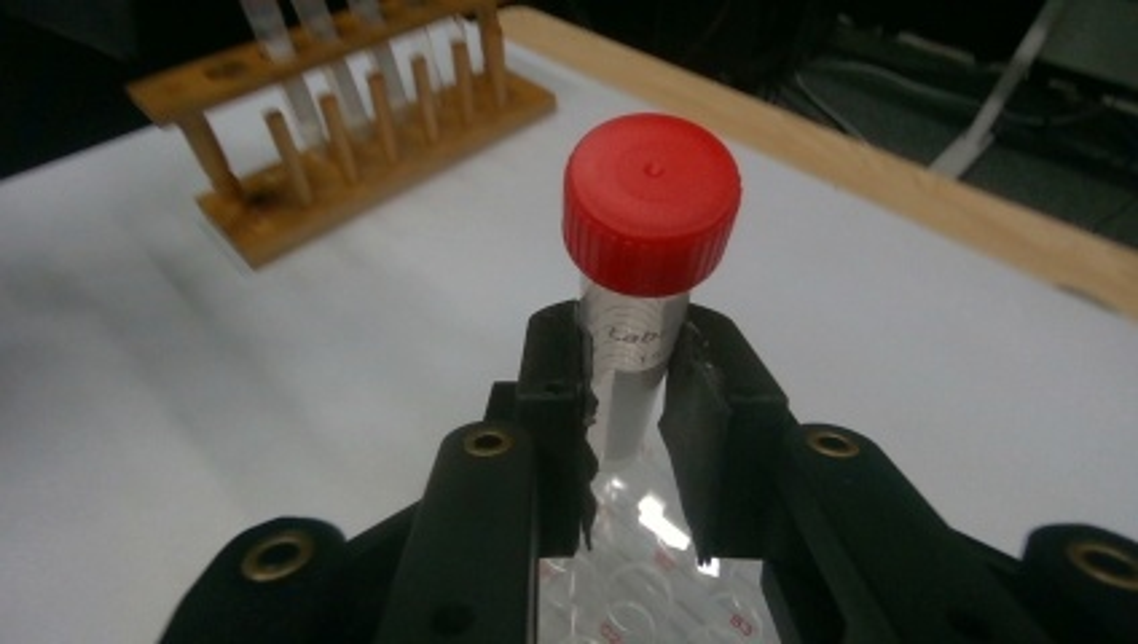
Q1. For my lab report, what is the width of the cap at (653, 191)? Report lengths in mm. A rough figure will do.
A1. 16

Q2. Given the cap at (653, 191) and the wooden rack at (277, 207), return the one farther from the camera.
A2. wooden rack

